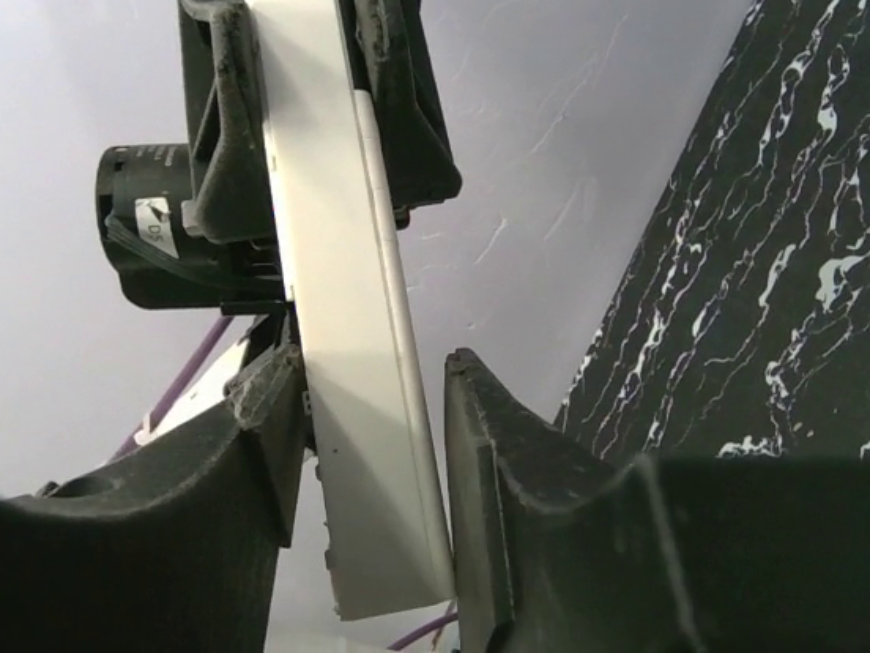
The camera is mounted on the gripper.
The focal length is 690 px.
Query: Please find the distance between the remote control at pixel <349, 292> and the gripper's fingertips.
1: 4.6 centimetres
2: 2.6 centimetres
3: 1.4 centimetres
Result: 2
